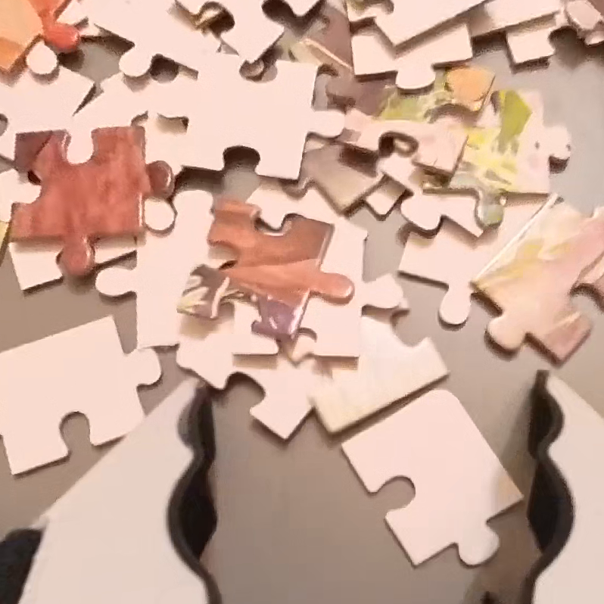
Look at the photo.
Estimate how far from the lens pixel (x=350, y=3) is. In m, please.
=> about 0.194 metres
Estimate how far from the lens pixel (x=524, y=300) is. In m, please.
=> about 0.153 metres
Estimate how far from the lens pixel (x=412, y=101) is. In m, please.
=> about 0.177 metres
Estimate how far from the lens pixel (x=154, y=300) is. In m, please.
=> about 0.167 metres
